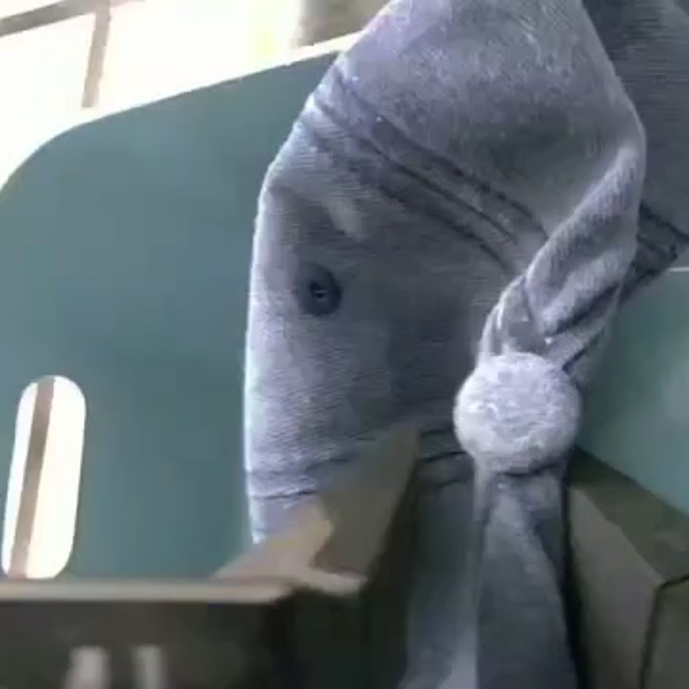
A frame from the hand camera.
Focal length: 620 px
Query: Please say distance from gripper finger tip until the round top button.
Result: 1.3 inches
Query: For the next grasp on the teal bin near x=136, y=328, shift left or shift right?
Result: left
Query: Which way and how far, on each of its three axes, should the hand travel to reach the grey hat?
Result: left 0.3 inches, up 1.6 inches, forward 0.1 inches
